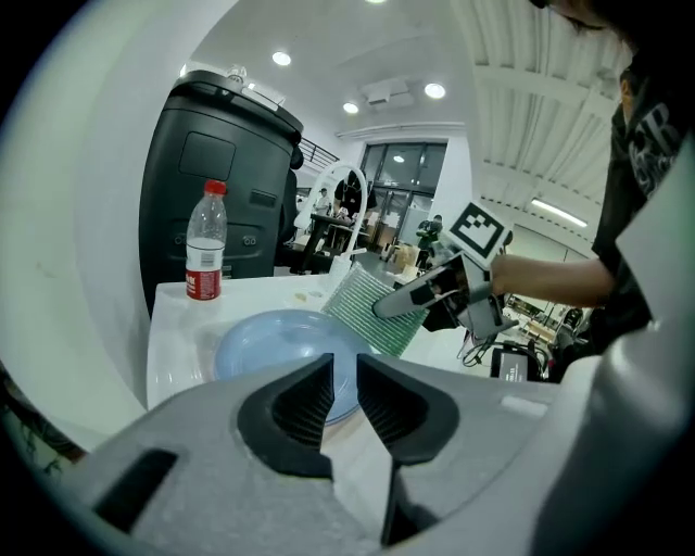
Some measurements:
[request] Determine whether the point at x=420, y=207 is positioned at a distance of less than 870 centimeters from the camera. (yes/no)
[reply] Yes
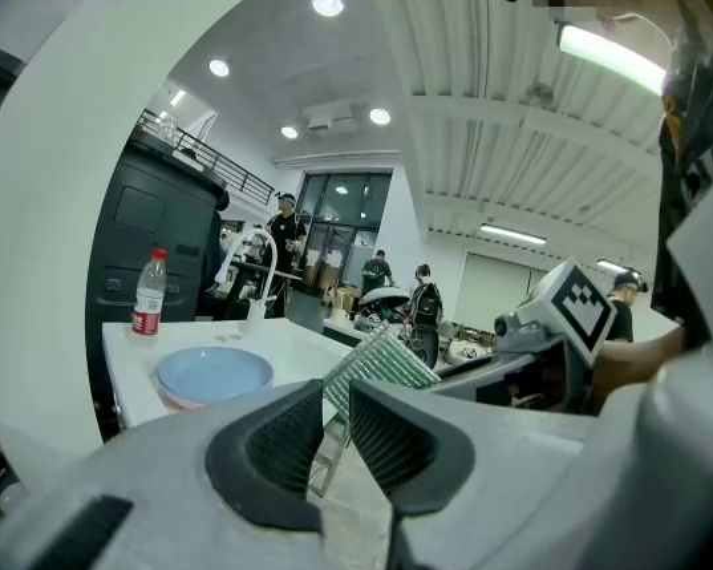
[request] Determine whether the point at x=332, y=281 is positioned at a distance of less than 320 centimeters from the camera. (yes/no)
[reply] No
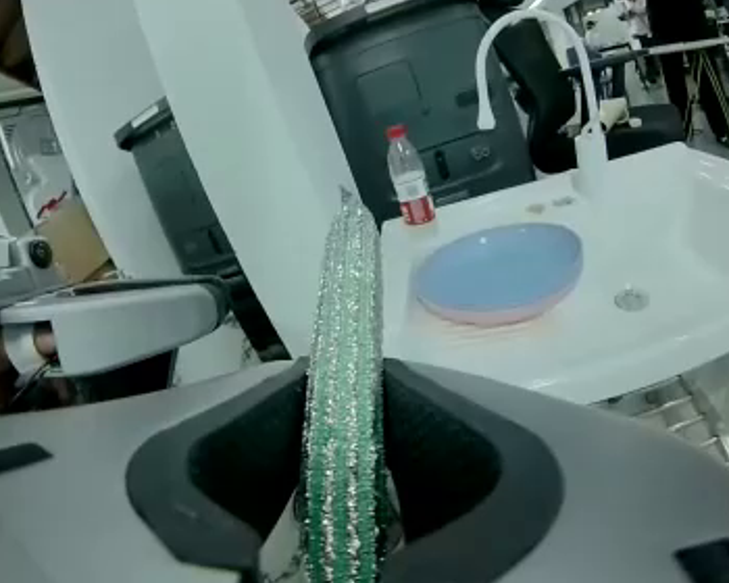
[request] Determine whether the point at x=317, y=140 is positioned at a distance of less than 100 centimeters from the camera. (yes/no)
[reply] Yes
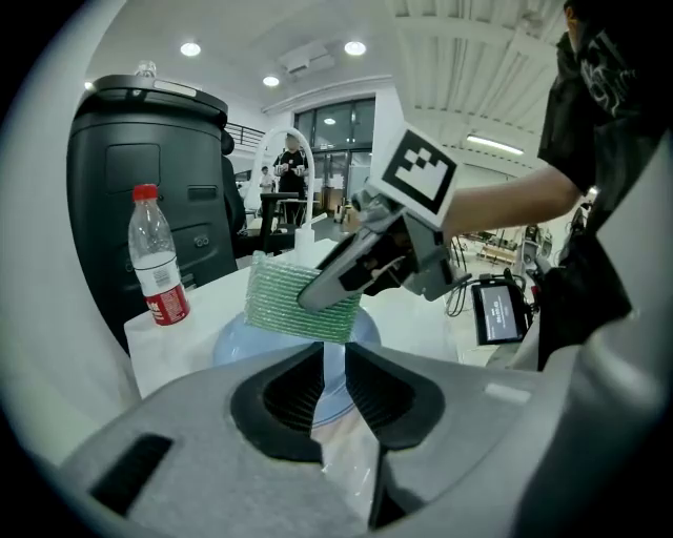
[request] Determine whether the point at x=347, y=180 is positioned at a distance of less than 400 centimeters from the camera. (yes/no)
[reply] No
